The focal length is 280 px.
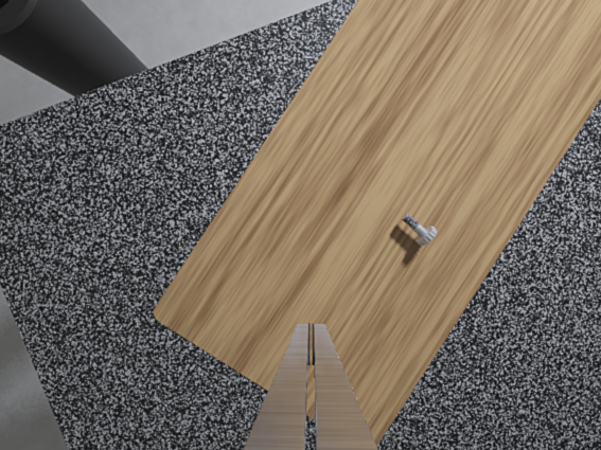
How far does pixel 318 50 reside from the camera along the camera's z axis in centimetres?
24.8

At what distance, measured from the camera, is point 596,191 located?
0.25 m

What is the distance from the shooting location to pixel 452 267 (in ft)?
0.81

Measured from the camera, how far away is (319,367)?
0.10 metres

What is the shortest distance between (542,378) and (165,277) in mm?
350

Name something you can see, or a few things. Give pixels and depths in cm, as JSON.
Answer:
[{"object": "bolt", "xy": [422, 233], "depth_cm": 23.5}]

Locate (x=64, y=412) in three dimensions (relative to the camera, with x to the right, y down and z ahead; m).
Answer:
(-0.204, 0.162, 0.250)

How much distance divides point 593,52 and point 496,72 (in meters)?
0.09

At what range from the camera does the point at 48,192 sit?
0.25 m

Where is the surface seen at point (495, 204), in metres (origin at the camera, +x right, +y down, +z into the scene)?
(0.176, -0.018, 0.248)

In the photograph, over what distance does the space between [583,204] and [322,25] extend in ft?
0.94

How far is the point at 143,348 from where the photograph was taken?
0.819 ft

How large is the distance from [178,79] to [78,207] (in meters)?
0.14

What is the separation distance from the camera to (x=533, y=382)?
0.25m

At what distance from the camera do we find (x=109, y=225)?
0.25m
